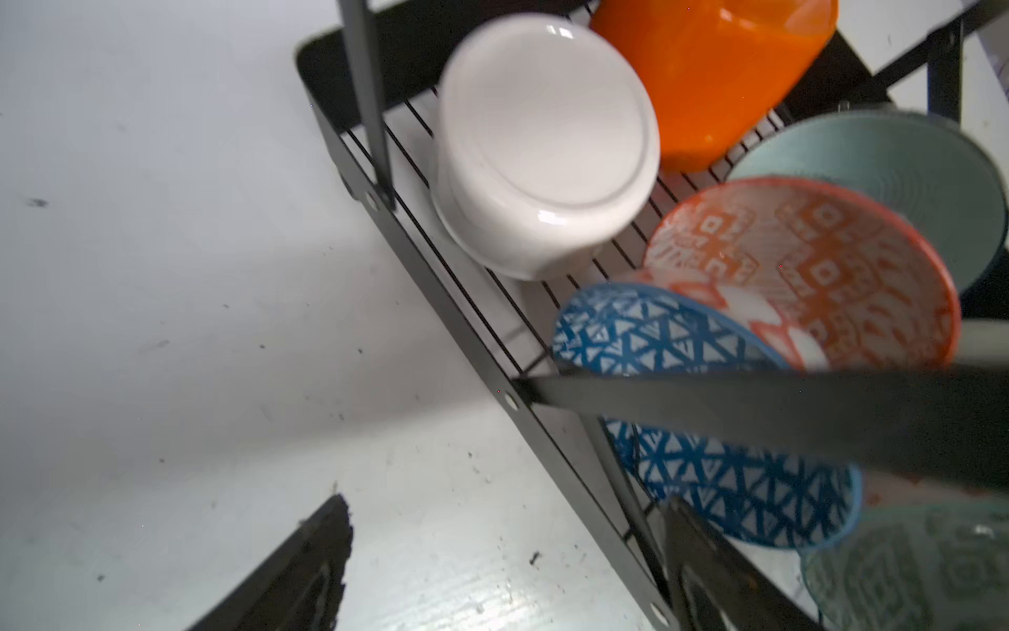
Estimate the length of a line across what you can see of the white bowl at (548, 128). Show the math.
Physical span ≈ 9.7 cm
Edges: (435, 140), (659, 155)
Span in the image = √((659 − 435)² + (155 − 140)²) = 225 px
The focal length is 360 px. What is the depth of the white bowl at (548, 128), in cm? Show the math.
Distance from the camera = focal length × physical span ÷ span in the image = 360 × 9.7 ÷ 225 = 15.5 cm
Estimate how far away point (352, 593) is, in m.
0.166
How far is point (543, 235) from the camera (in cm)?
14.5
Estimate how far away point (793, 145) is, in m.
0.179
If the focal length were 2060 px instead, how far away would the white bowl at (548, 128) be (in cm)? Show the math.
Distance from the camera = focal length × physical span ÷ span in the image = 2060 × 9.7 ÷ 225 = 88.8 cm
